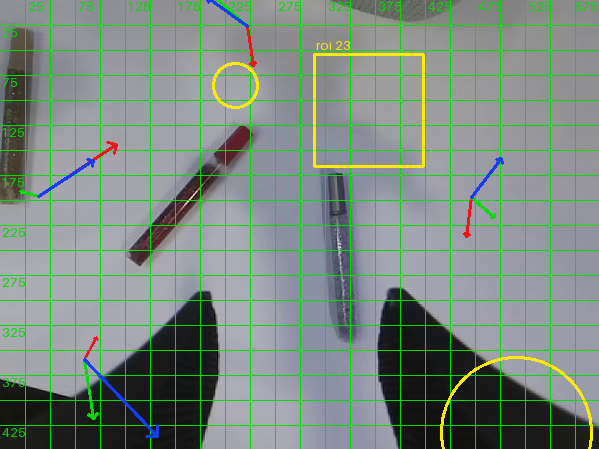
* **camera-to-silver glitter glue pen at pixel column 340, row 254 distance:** 35.4 centimeters
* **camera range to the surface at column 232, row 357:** 35.0 centimeters
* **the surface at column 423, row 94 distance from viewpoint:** 38.3 centimeters
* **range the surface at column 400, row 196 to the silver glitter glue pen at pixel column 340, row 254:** 7.0 centimeters
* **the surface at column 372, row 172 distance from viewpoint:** 37.3 centimeters
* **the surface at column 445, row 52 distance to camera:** 38.8 centimeters
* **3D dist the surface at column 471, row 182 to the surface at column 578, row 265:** 11.3 centimeters
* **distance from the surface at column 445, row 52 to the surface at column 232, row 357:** 30.2 centimeters
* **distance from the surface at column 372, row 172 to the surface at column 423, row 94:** 7.9 centimeters
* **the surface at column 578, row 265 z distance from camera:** 38.4 centimeters
